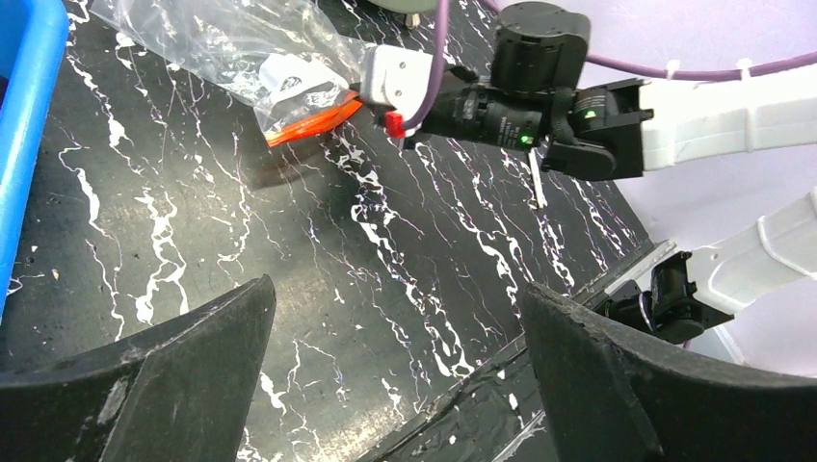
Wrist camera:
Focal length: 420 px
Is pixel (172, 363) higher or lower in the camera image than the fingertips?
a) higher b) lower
b
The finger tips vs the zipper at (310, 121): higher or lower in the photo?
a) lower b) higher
a
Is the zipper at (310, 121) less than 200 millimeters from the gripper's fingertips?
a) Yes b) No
b
